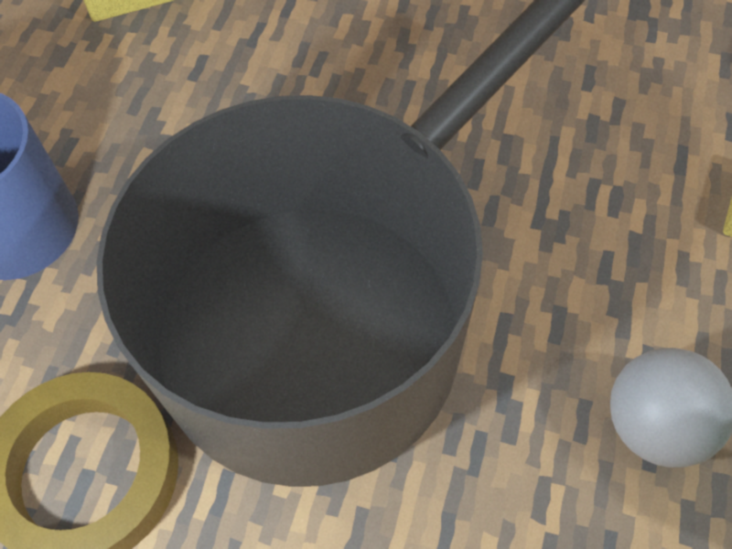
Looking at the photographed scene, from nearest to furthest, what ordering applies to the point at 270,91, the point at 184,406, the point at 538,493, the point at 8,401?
the point at 184,406
the point at 538,493
the point at 8,401
the point at 270,91

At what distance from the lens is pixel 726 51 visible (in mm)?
640

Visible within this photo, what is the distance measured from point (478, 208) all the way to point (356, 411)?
0.234 meters

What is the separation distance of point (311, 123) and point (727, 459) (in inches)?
12.41

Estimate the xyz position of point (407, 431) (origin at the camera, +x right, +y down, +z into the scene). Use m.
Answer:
(0.023, 0.087, 0.461)

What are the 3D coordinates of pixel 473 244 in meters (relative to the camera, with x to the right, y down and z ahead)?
(0.057, -0.016, 0.439)

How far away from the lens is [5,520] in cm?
45.7

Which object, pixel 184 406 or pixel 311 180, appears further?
pixel 311 180

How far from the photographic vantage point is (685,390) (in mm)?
439

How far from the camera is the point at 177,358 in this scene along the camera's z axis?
1.716 feet

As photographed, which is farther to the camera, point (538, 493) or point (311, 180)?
point (311, 180)

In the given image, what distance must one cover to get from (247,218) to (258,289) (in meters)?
0.053

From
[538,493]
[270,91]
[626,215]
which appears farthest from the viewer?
[270,91]

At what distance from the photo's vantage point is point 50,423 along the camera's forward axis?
502mm

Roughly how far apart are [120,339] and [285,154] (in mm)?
170

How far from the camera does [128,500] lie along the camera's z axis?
46.0 cm

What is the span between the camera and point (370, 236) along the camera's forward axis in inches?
22.16

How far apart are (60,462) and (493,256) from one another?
0.989 ft

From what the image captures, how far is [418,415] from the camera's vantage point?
0.452 metres

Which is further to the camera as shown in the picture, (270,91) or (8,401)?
(270,91)

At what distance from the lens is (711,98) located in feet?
2.029

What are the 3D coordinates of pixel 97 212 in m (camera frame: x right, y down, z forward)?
(-0.188, -0.043, 0.583)
